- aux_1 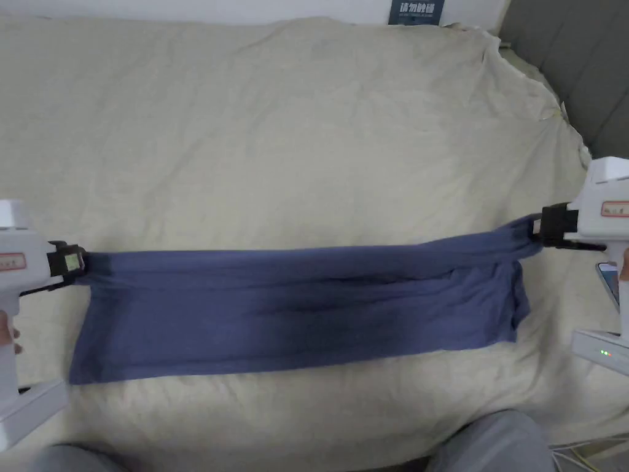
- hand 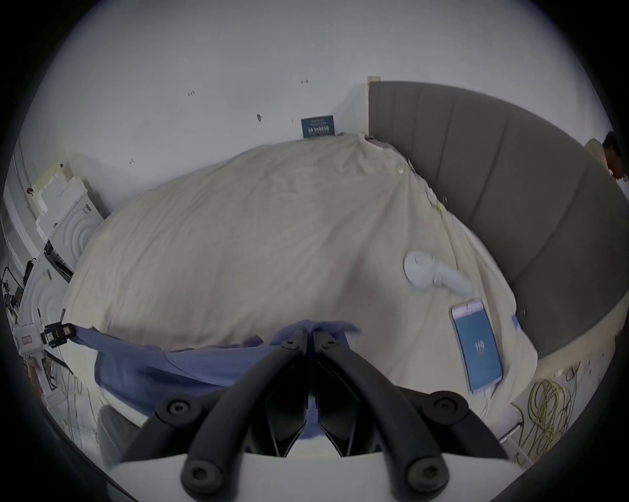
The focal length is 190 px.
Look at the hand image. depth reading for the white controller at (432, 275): 10.5 inches.
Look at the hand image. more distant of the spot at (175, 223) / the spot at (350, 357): The spot at (175, 223).
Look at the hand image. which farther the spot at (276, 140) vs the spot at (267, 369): The spot at (276, 140).
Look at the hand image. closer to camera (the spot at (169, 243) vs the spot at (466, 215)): The spot at (466, 215).
